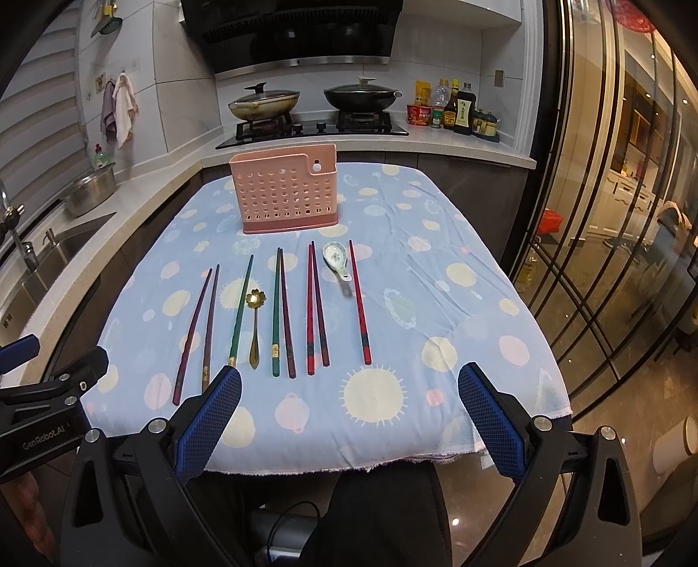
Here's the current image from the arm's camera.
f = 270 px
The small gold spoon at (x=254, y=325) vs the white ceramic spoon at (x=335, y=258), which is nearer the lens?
small gold spoon
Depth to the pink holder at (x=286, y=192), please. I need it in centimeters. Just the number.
43.6
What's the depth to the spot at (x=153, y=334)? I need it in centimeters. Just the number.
30.7
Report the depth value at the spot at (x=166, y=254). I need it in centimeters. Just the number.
44.3
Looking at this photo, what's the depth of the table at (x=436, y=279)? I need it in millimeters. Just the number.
390
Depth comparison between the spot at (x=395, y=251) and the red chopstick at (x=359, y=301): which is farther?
spot at (x=395, y=251)
